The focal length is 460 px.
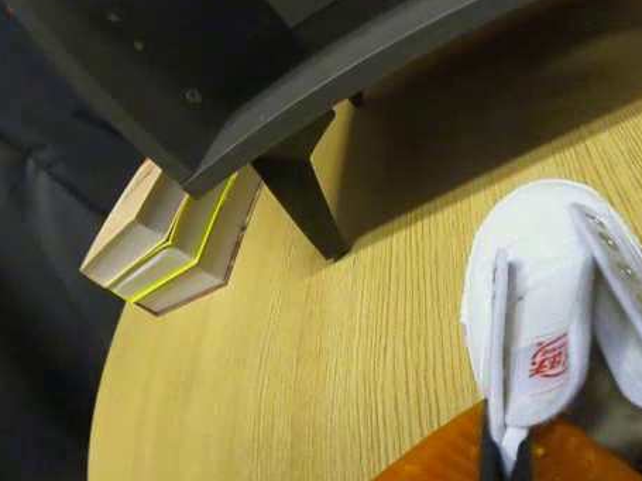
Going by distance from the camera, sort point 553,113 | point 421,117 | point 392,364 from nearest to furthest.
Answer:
point 392,364
point 553,113
point 421,117

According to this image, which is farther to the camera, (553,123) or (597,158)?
(553,123)

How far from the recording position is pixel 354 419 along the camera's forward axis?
22.7 centimetres

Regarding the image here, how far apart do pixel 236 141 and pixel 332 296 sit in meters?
0.13

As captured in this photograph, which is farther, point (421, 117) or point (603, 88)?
point (421, 117)

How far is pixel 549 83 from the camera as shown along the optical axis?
290mm

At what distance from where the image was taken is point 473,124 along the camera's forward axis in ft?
1.05

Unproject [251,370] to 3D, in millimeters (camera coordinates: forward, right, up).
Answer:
(320, -56, -103)

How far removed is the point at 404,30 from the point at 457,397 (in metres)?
0.20

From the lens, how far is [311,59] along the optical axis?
27.1cm

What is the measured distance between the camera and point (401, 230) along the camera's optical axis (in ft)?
0.97

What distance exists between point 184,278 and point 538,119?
35.4 centimetres

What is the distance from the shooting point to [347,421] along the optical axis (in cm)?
23.0

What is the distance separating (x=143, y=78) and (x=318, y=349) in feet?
0.71

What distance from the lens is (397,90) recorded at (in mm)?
454

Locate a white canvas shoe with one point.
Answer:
(580,313)

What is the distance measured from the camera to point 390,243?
295mm

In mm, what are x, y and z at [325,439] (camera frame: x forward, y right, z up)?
(233, -7, -122)
